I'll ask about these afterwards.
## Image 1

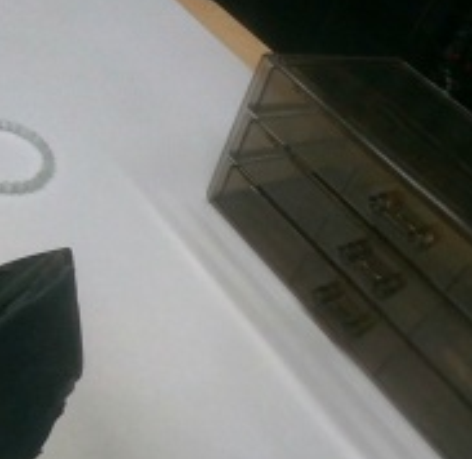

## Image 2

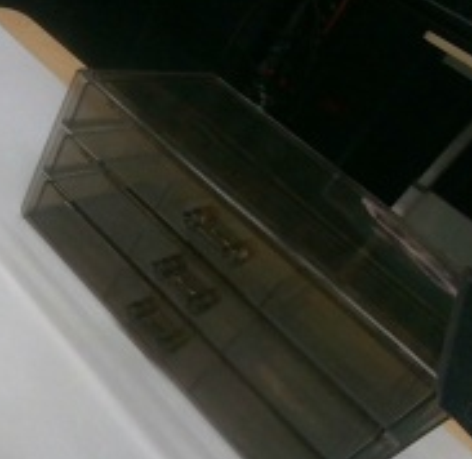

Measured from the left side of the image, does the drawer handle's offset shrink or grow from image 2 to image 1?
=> grow
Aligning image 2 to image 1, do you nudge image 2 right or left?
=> right
